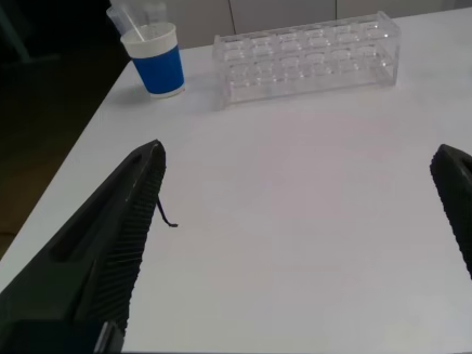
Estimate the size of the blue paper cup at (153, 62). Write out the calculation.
Actual size: about 10.1 cm
Opposite edges: (147, 26), (159, 98)
Size in pixels = sqrt((159 - 147)^2 + (98 - 26)^2) = 73 px
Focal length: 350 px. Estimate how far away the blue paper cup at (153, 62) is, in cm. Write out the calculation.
Depth = focal length * actual size / size in pixels = 350 * 10.1 / 73 = 48.4 cm
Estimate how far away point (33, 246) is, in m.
0.338
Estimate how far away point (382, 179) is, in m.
0.342
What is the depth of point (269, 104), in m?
0.472
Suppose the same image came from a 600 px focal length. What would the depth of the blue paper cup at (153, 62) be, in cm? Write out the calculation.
Depth = focal length * actual size / size in pixels = 600 * 10.1 / 73 = 83.0 cm
